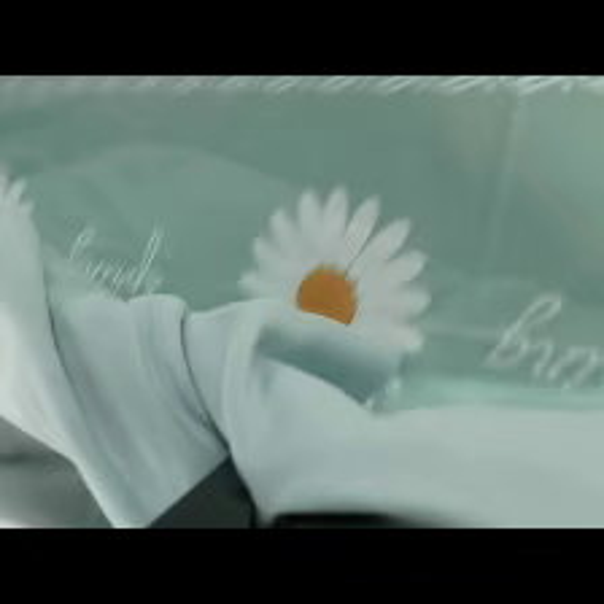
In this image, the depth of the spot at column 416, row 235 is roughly 32.9 centimetres.
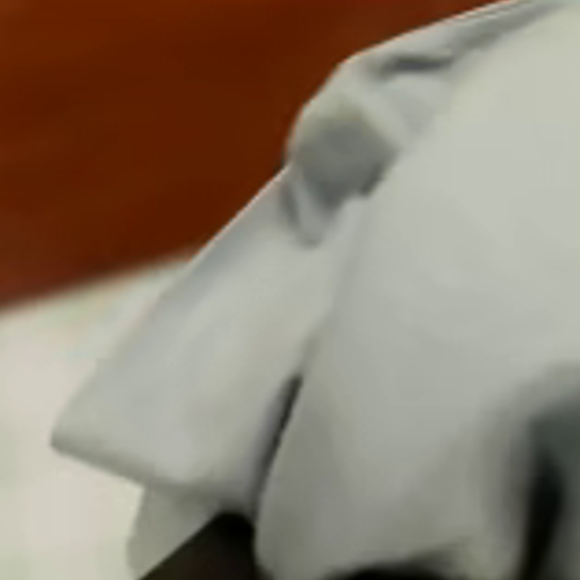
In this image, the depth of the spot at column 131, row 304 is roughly 51.0 centimetres.
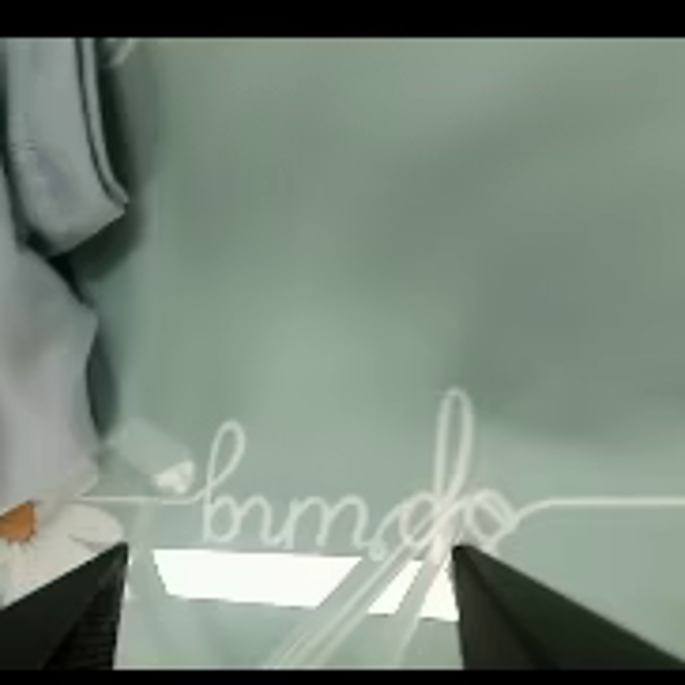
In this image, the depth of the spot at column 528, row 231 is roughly 17.8 centimetres.
